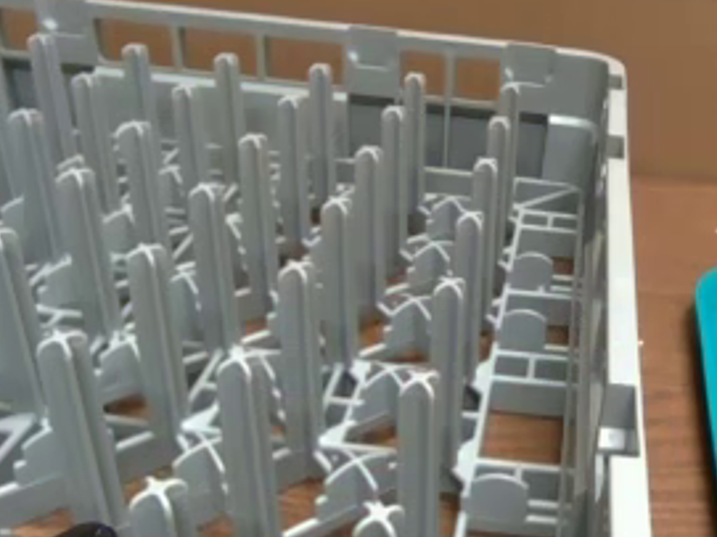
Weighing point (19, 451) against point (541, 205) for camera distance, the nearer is point (19, 451).
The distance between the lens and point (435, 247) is 0.43 m.
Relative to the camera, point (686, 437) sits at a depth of 0.35 m.
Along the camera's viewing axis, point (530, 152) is 0.53 m out.
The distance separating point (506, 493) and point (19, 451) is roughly 0.18 m.
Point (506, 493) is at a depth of 0.29 m.
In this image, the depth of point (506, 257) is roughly 0.46 m.
